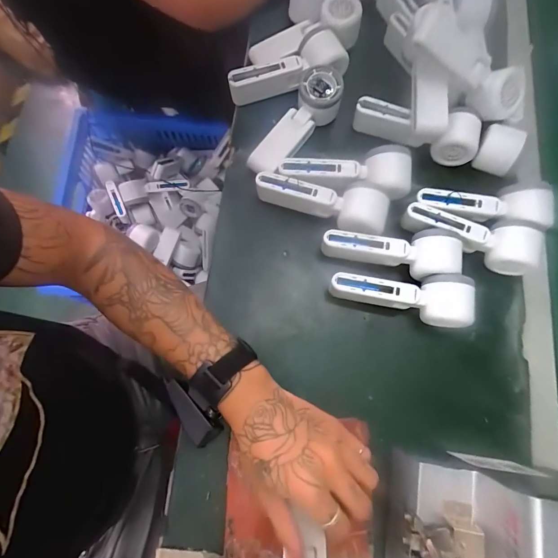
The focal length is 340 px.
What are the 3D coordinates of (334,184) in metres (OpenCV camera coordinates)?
(0.068, -0.116, 0.422)

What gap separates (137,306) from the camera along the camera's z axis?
13.30 inches

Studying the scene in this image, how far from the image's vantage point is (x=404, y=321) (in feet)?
1.392

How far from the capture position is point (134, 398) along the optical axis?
1.640 feet

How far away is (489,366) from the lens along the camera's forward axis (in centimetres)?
41.1

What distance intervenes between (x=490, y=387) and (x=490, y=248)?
6.67 inches

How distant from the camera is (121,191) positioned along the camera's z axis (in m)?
0.813

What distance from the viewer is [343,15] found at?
0.451 meters

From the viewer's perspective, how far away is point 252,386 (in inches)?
12.75

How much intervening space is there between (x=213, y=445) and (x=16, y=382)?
0.198m

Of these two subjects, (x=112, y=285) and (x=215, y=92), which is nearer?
(x=112, y=285)

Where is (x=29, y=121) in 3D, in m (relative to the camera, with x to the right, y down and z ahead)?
(-0.834, -0.526, 1.182)

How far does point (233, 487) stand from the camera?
340mm

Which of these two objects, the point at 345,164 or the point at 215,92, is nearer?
the point at 345,164

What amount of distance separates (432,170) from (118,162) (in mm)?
698

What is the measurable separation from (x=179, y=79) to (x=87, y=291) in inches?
21.56

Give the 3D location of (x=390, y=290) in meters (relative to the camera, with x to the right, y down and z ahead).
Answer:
(0.130, 0.013, 0.396)

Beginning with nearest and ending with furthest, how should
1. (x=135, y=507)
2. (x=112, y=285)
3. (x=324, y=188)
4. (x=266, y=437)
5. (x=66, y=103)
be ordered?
(x=266, y=437), (x=112, y=285), (x=324, y=188), (x=135, y=507), (x=66, y=103)

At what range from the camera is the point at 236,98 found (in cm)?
47.2

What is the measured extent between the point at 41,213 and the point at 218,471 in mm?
312

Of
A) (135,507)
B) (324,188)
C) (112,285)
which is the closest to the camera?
(112,285)

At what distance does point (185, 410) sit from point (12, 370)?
0.156 m
